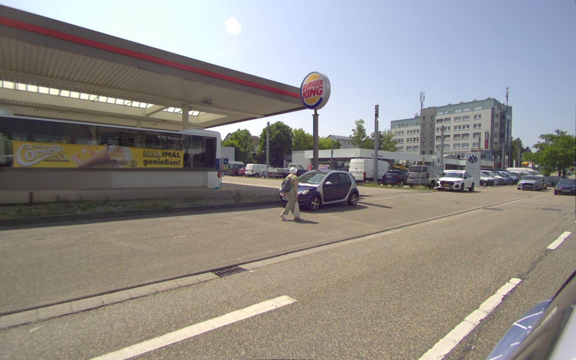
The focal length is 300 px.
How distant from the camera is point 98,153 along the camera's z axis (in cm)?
957

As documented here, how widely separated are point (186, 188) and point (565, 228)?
13.3m

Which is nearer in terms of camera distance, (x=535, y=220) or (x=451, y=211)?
(x=535, y=220)

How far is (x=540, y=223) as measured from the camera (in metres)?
9.50

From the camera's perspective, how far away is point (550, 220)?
33.5 ft

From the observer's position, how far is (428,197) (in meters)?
17.6

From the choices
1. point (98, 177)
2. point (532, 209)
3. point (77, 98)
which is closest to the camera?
point (98, 177)

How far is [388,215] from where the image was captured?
1059 cm

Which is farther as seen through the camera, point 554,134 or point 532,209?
point 554,134

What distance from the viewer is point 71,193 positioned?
9.22 m

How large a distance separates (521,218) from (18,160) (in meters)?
16.2

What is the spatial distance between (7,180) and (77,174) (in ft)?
8.06

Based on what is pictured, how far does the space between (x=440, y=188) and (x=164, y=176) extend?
2247 cm

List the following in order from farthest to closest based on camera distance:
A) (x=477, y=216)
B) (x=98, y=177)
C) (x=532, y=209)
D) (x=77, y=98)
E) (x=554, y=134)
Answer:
1. (x=554, y=134)
2. (x=77, y=98)
3. (x=532, y=209)
4. (x=477, y=216)
5. (x=98, y=177)

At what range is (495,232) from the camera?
26.0 ft

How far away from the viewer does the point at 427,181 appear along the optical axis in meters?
24.9

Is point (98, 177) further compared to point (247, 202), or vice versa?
point (247, 202)

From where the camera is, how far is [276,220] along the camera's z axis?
8937 millimetres

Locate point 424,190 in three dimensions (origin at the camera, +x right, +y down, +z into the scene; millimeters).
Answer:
(10959, 1021, 23256)

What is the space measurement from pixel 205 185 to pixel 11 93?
46.1 ft

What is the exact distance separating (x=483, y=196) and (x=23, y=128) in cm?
2402

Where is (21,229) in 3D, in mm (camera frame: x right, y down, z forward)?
(-5879, 1133, 6675)

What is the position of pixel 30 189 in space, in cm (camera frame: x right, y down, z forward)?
(-729, 36, 856)
